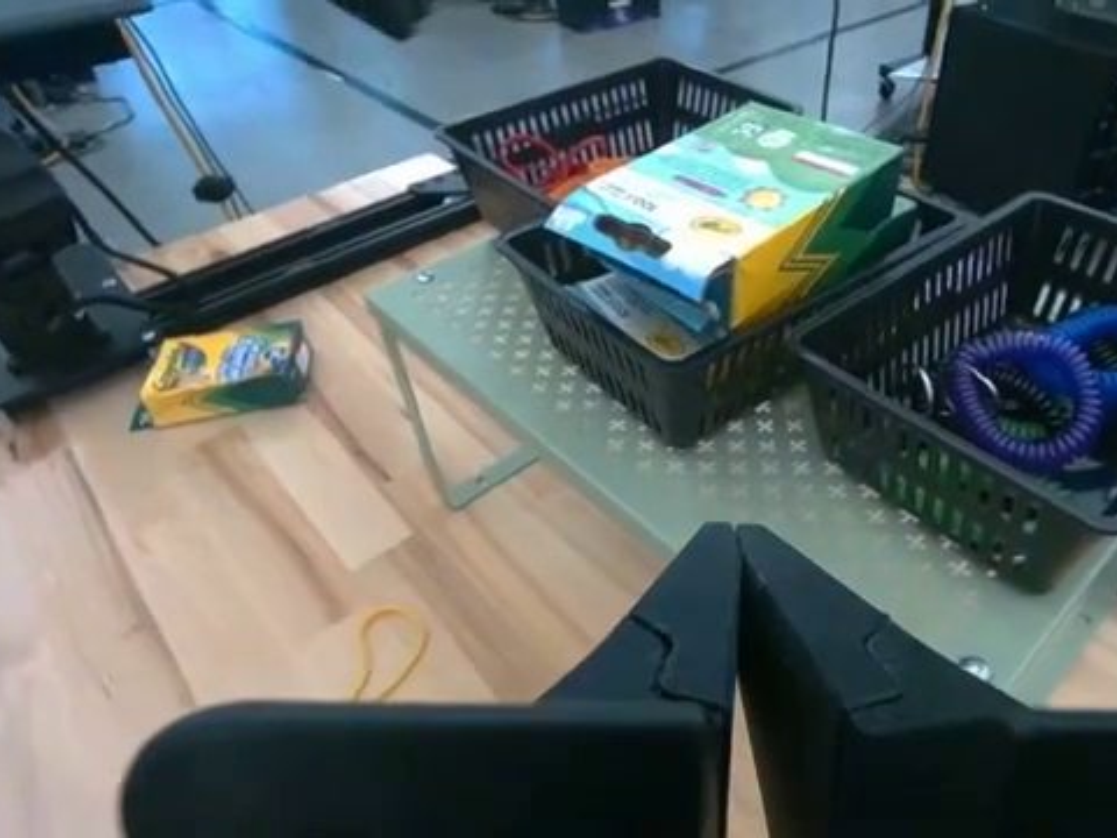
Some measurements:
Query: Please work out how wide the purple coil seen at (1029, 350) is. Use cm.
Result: 4.4 centimeters
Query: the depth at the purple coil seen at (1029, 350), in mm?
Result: 261 millimeters
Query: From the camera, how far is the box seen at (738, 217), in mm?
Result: 242 millimeters
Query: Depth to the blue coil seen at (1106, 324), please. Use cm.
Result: 27.5 centimeters
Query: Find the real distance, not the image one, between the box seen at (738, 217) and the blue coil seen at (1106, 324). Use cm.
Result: 14.6 centimeters
